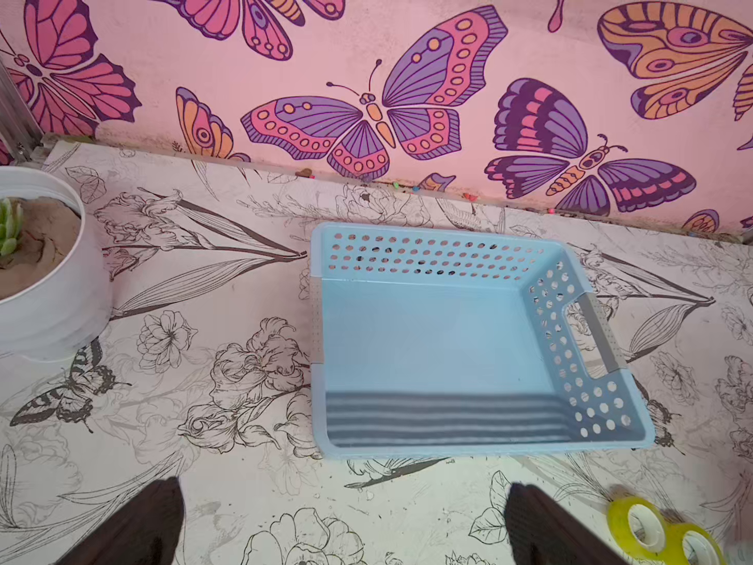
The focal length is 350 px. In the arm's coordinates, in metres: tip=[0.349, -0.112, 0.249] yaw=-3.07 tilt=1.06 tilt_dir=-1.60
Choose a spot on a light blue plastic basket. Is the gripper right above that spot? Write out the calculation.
Light blue plastic basket: at (449, 369)
Going straight down, the gripper lands at: (295, 533)
Error right in the image: about 0.157 m
Error up in the image: about 0.144 m
Image right, in the arm's axes = (cos(yaw), sin(yaw)) = (cos(-3.07), sin(-3.07)) = (-0.997, -0.072)
Image up, in the arm's axes = (-sin(yaw), cos(yaw)) = (0.072, -0.997)
Move = error right * image right + error up * image up = 0.157 * (-0.997, -0.072) + 0.144 * (0.072, -0.997) = (-0.146, -0.155) m
Target = tip + move = (0.349, -0.112) + (-0.146, -0.155) = (0.203, -0.267) m
Distance to move = sqrt((-0.146)^2 + (-0.155)^2) = 0.213 m
Lined up (within 0.02 m)? 0.213 >= 0.02, so no
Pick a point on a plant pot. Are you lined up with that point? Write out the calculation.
Plant pot: at (39, 324)
Going straight down, the gripper lands at: (295, 533)
Error right in the image: about -0.207 m
Error up in the image: about 0.122 m
Image right, in the arm's axes = (cos(yaw), sin(yaw)) = (cos(-3.07), sin(-3.07)) = (-0.997, -0.072)
Image up, in the arm's axes = (-sin(yaw), cos(yaw)) = (0.072, -0.997)
Move = error right * image right + error up * image up = -0.207 * (-0.997, -0.072) + 0.122 * (0.072, -0.997) = (0.215, -0.107) m
Target = tip + move = (0.349, -0.112) + (0.215, -0.107) = (0.564, -0.219) m
Distance to move = sqrt(0.215^2 + (-0.107)^2) = 0.240 m
Lined up (within 0.02 m)? 0.240 >= 0.02, so no
